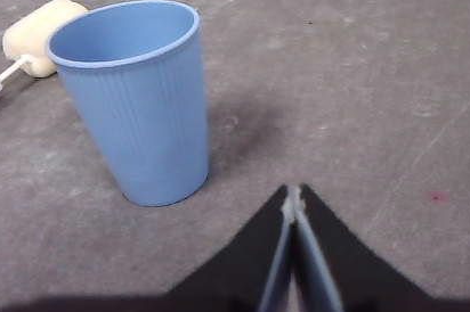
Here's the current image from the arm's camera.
Prompt: Relative to the cup, is the sponge up or down in the image?
Response: Up

Prompt: left or right: which way should the cup move to be centred horizontally in the shot?
Response: Right

Prompt: Where is the cup relative to the sponge in the image, left or right?
Response: Right

Prompt: Is the cup under 20 centimetres across? Yes or no?
Response: Yes

Prompt: which direction in depth does the cup travel to get to the sponge: farther from the camera or closer to it?
Response: Farther

